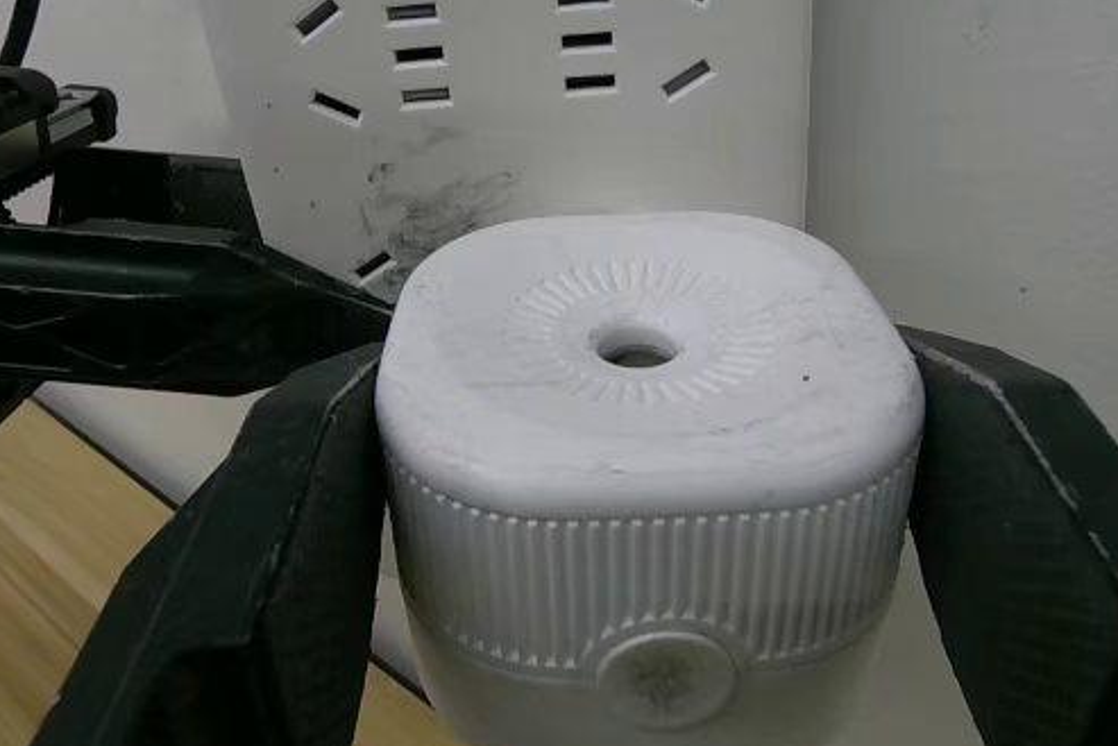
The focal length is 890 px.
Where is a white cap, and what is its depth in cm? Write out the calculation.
Pixel: (649, 418)
Opposite edges: (394, 505), (908, 488)
Apparent span = sqrt((908 - 394)**2 + (505 - 488)**2) = 514 px
True span ~ 4.7 cm
Depth = focal length * true span / apparent span = 890 * 4.7 / 514 = 8.1 cm
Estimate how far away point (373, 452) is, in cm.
8.7
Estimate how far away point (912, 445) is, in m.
0.08
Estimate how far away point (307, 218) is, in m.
0.13
